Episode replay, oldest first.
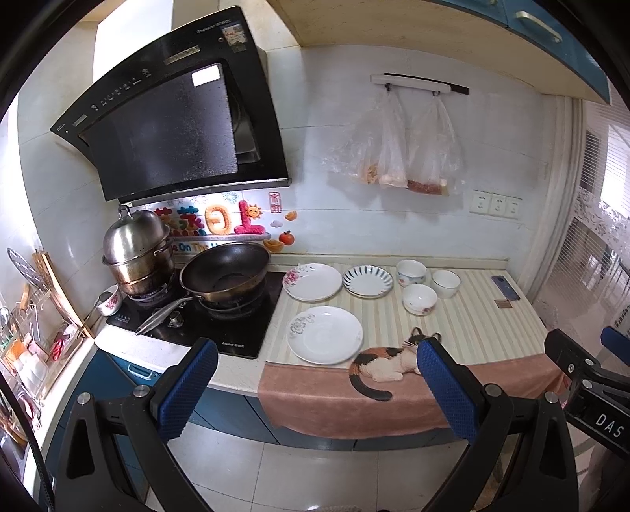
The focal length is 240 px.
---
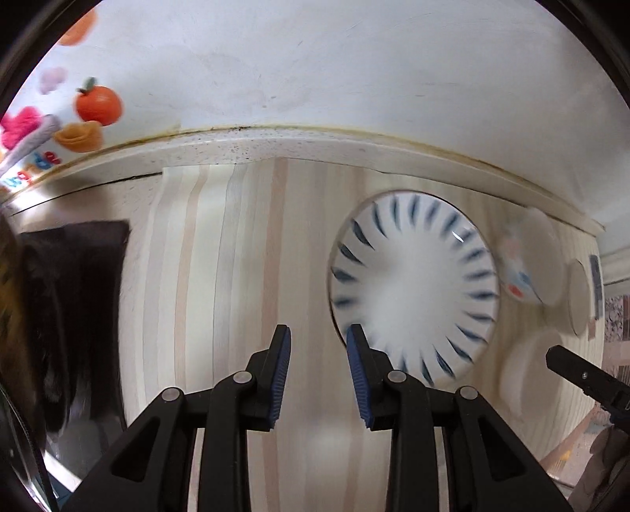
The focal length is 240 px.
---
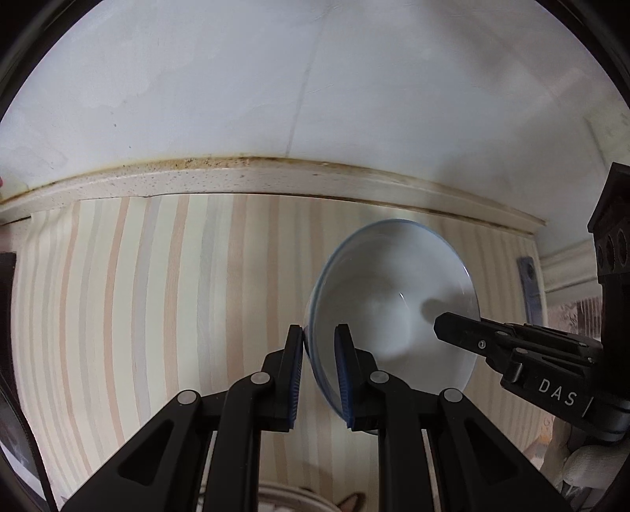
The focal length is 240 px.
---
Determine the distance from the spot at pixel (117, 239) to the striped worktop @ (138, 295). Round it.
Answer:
7cm.
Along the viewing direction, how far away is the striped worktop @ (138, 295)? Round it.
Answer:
18cm.
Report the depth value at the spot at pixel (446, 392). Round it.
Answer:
6cm.
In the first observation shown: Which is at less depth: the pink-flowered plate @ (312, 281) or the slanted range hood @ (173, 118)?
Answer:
The slanted range hood.
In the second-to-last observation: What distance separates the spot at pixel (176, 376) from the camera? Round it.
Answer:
18cm.
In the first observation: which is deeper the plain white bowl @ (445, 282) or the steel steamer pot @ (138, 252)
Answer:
The plain white bowl.
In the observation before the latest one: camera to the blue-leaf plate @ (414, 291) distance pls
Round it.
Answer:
21cm.
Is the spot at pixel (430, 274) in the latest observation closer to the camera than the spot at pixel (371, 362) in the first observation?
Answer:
Yes.
